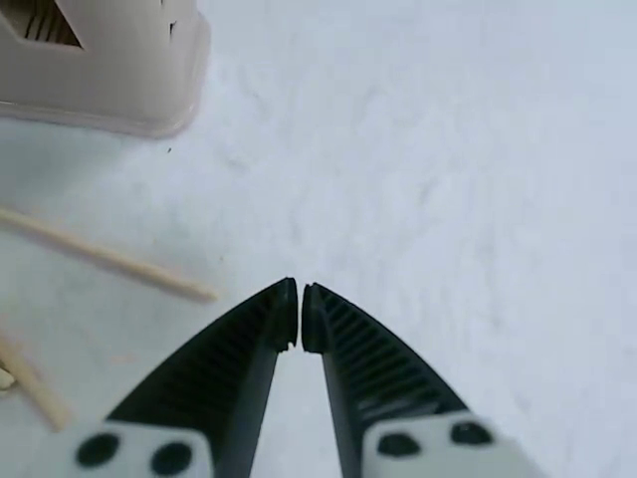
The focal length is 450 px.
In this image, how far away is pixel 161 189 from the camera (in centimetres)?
20.3

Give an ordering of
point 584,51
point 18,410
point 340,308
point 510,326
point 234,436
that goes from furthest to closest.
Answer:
point 584,51 > point 510,326 > point 18,410 > point 340,308 > point 234,436

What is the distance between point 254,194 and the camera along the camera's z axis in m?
0.21

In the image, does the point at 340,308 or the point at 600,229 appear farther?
the point at 600,229

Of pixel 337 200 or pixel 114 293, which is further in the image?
pixel 337 200

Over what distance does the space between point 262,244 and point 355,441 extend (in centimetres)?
13.3

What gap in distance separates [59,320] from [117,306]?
2.3 cm

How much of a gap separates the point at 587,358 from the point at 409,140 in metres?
0.13

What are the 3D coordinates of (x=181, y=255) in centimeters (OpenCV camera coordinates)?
(-6.4, 0.7, 19.7)

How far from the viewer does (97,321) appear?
18.6 centimetres

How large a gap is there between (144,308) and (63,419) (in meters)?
0.05

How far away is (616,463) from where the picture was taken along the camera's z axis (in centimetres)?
19.8

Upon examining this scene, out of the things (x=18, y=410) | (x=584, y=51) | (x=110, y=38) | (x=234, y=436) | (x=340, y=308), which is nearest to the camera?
(x=234, y=436)

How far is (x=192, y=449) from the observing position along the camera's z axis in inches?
2.92

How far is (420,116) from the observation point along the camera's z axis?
0.760ft

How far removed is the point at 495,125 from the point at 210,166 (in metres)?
0.15

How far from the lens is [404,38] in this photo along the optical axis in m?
0.24

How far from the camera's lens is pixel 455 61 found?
0.798 feet

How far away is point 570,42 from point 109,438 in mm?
292

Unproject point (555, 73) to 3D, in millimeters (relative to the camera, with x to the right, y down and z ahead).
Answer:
(127, -92, 249)

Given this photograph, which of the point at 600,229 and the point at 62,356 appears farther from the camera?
the point at 600,229

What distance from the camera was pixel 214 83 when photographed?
0.22 m

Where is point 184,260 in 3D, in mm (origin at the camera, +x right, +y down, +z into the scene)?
(-62, 9, 197)
